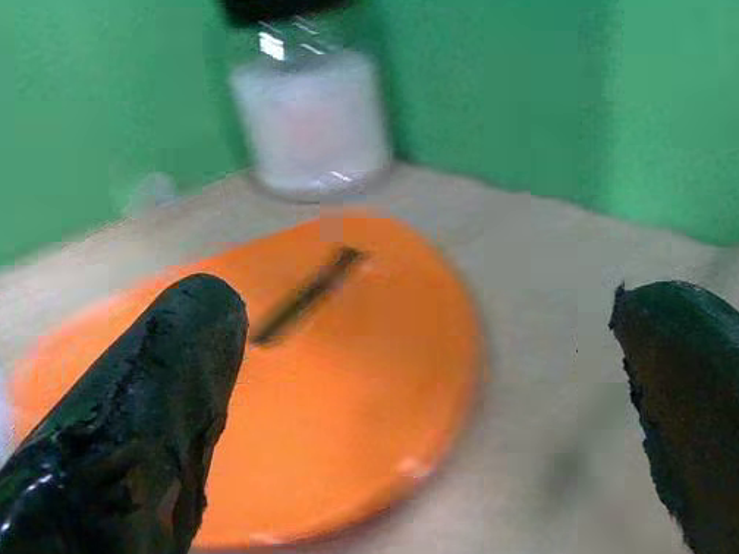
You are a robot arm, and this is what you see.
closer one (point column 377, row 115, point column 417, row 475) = point column 417, row 475
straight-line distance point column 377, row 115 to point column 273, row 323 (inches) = 8
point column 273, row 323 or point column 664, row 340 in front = point column 664, row 340
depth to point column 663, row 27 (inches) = 12
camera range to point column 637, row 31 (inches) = 12
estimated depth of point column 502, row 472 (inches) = 10
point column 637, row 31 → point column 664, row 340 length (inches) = 12
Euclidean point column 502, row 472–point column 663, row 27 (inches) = 10
